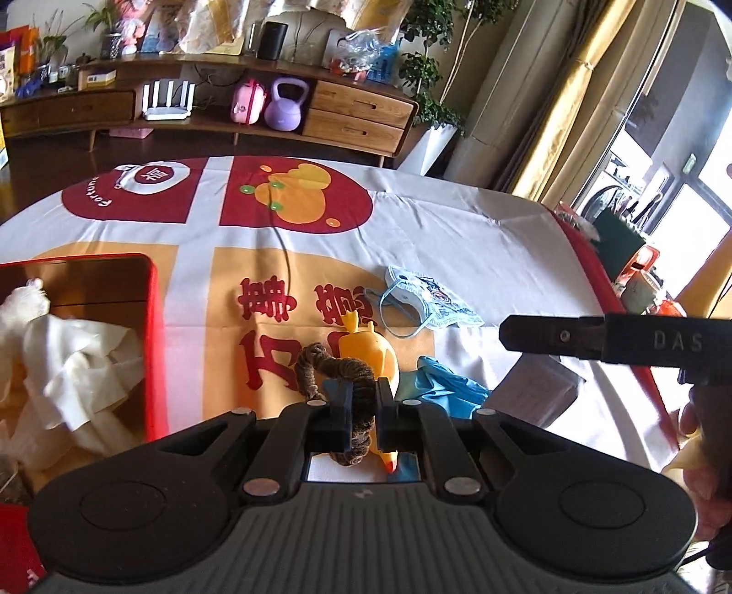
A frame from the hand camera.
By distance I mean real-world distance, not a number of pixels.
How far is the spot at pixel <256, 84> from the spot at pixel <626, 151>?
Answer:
217 cm
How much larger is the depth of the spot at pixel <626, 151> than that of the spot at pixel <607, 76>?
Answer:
39 cm
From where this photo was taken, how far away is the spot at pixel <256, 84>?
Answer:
129 cm
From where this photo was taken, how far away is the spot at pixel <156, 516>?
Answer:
4 cm
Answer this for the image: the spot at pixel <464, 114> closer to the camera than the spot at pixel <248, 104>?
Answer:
nope
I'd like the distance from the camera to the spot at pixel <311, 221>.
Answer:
42 cm
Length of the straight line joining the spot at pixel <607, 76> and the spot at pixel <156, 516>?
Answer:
210 cm
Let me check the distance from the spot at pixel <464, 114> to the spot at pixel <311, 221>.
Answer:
175 cm
